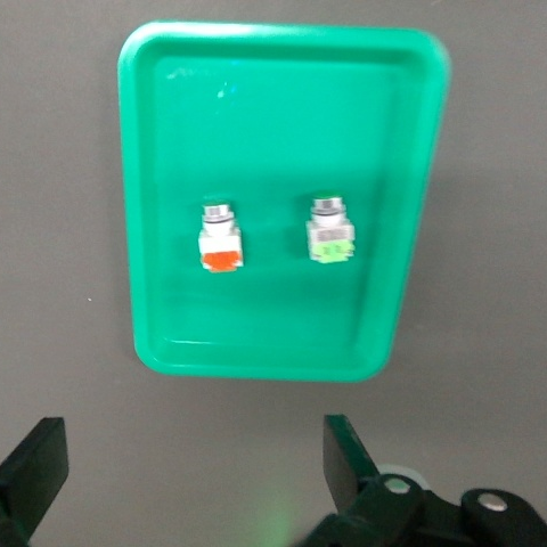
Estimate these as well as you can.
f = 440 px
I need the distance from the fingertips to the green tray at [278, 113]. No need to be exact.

Estimated at 31cm.

